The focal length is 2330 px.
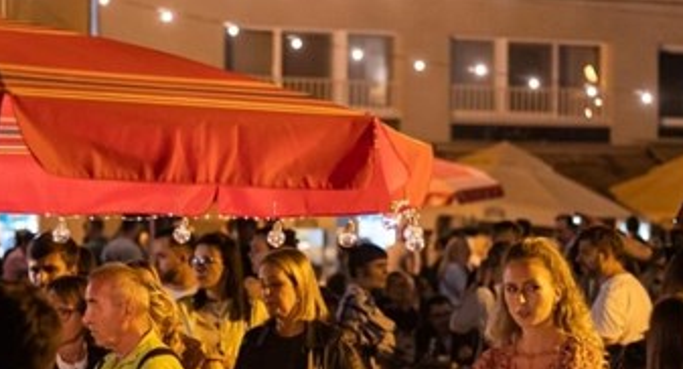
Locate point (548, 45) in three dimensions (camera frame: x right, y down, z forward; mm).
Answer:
(3132, -2104, 35336)

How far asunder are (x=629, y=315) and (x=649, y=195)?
18.1m

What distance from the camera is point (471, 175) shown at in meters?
24.5

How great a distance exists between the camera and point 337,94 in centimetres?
3378

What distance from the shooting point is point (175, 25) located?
32673mm

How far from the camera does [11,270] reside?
15310mm

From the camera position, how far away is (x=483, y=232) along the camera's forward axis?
2778 cm

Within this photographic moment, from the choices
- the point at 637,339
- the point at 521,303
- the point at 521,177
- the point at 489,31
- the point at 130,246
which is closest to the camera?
the point at 521,303

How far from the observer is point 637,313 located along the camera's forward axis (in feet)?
42.4

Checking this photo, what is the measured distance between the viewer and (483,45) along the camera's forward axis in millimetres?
34977

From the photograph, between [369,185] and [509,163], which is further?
[509,163]

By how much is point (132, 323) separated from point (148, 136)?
1608 mm

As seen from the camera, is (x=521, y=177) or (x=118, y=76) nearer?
(x=118, y=76)

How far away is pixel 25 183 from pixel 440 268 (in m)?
13.2

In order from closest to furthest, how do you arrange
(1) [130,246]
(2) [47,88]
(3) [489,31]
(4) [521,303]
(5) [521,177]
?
1. (2) [47,88]
2. (4) [521,303]
3. (1) [130,246]
4. (5) [521,177]
5. (3) [489,31]

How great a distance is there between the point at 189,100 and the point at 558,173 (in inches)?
969

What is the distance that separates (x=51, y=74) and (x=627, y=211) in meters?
23.3

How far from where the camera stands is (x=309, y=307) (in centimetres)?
1093

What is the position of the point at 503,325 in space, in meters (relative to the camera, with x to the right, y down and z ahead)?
(0.68, 0.59, 9.72)

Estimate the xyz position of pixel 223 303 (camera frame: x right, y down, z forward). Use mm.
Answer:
(-657, 663, 13050)

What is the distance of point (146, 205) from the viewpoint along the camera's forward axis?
11.7 meters

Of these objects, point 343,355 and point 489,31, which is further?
point 489,31

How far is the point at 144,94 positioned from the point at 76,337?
11.2 ft
